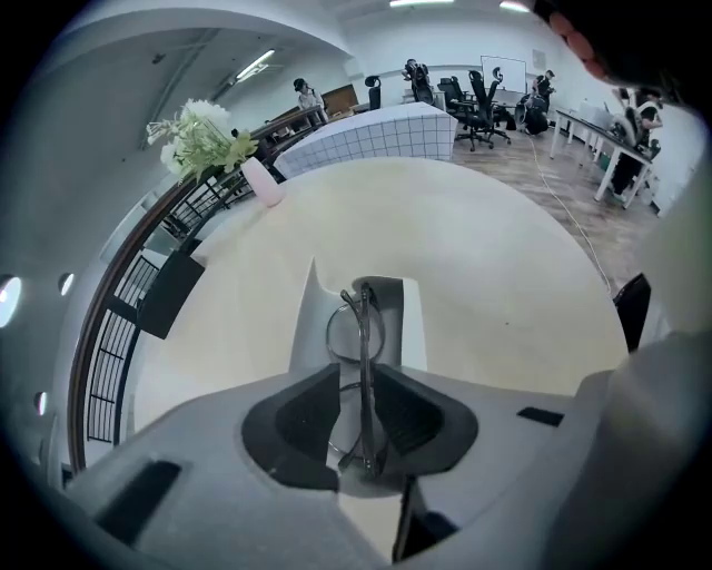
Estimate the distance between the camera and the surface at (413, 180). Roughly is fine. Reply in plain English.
It's roughly 25 cm from the lens.
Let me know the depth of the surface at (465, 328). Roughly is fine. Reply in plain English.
Maybe 12 cm.
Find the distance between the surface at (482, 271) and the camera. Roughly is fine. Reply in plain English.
Its depth is about 14 cm.
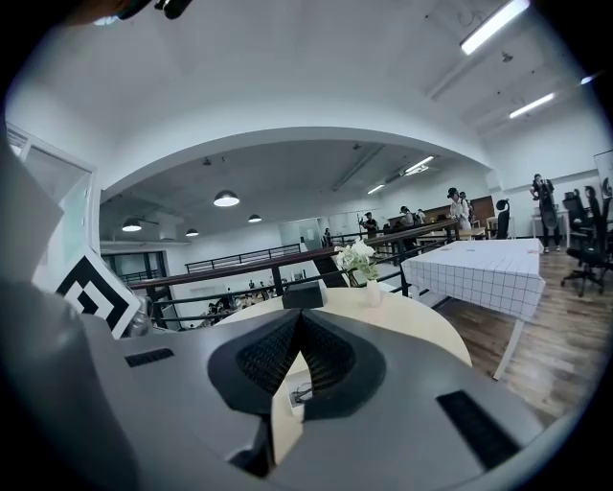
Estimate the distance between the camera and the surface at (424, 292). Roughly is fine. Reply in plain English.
It's roughly 133 cm from the lens.
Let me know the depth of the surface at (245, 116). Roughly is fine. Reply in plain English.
Maybe 101 cm.
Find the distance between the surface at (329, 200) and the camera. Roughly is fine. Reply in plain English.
Its depth is about 605 cm.
